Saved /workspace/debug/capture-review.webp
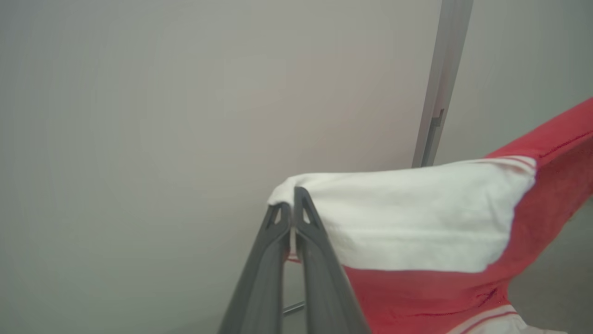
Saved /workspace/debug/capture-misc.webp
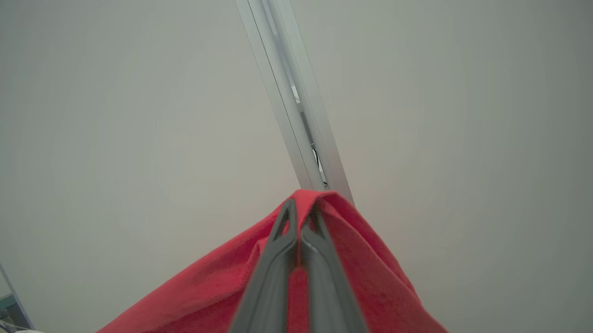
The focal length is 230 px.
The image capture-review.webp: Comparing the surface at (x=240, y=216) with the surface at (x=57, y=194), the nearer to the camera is the surface at (x=57, y=194).
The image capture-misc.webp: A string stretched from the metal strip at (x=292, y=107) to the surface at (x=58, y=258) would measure 595 mm.
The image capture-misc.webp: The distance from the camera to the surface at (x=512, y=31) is 241 mm.
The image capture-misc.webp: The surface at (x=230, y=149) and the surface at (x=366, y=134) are 215 mm apart.
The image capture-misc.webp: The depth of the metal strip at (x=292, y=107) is 333 mm.
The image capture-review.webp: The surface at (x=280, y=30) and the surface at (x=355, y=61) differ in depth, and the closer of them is the surface at (x=280, y=30).
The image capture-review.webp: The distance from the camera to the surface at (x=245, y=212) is 347 mm.
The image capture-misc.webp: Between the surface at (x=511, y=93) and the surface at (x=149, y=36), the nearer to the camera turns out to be the surface at (x=511, y=93).
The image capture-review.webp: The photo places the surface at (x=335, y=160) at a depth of 371 mm.
